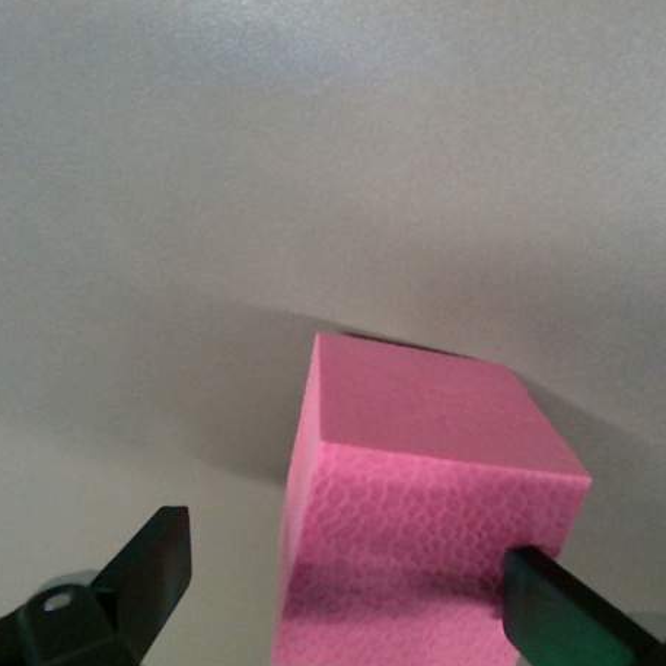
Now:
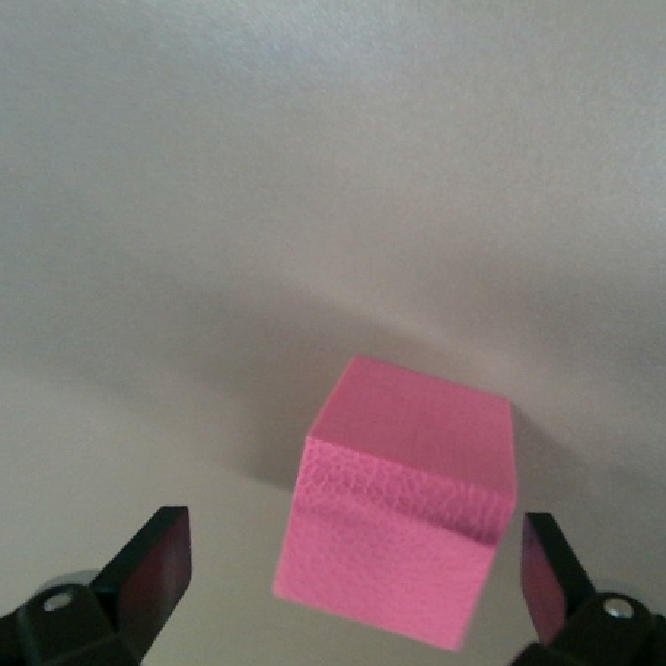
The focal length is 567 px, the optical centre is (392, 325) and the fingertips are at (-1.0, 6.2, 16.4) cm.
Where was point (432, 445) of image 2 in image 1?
[466, 429]
